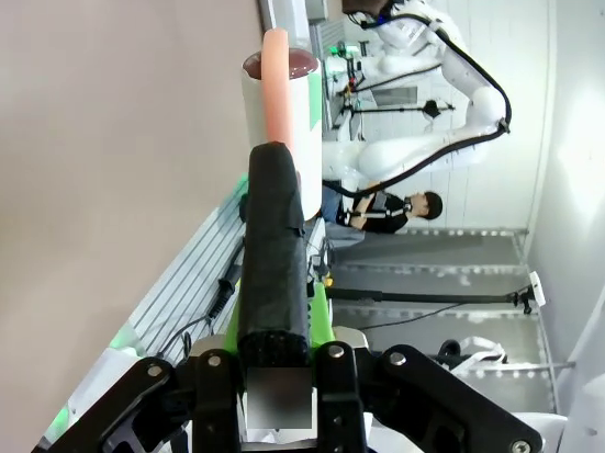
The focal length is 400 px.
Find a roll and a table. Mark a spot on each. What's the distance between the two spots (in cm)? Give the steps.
Roll: pixel (283, 114), depth ≈ 18.1 cm
Table: pixel (51, 201), depth ≈ 30.1 cm
Difference across the image ≈ 19.4 cm
Depth difference = 30.1 - 18.1 = 12.0 cm
Straight-line distance = √(difference across the image² + depth difference²) = √(19.4² + 12.0²) = 22.8 cm
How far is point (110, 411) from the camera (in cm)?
8.3
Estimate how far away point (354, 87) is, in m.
2.370
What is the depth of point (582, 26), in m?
2.198
